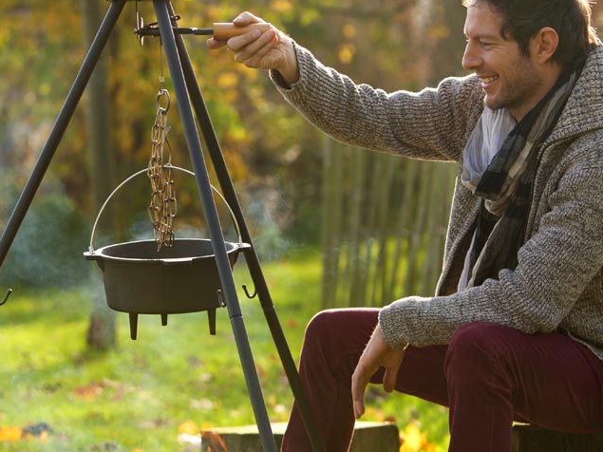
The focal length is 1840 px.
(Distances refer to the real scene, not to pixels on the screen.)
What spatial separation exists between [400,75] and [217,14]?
41.4ft

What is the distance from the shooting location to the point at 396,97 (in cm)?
534

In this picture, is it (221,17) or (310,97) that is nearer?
(310,97)

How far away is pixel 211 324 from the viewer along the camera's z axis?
4512mm

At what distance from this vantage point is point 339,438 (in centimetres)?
511

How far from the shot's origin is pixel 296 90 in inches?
198

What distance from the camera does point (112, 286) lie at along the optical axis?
14.4 ft

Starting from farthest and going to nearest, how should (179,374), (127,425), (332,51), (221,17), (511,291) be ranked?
1. (332,51)
2. (221,17)
3. (179,374)
4. (127,425)
5. (511,291)

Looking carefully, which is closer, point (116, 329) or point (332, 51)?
point (116, 329)

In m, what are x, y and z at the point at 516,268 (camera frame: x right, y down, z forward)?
(0.52, 0.10, 4.48)

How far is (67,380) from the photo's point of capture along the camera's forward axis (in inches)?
403

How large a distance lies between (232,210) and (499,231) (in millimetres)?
684

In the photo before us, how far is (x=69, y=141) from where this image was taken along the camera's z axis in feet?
56.6

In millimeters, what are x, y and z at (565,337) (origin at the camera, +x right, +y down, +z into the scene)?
(650, 275, 4536)

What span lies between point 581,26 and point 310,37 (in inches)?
789

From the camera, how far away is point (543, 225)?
442cm

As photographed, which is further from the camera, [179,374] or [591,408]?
[179,374]

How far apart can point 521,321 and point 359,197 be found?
6817 millimetres

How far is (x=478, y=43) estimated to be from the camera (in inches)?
184

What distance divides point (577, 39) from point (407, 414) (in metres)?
4.20

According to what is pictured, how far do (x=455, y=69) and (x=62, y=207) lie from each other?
526 cm

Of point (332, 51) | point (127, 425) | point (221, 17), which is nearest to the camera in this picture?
point (127, 425)

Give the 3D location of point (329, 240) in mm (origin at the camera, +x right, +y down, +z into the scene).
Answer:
(172, 92, 11544)
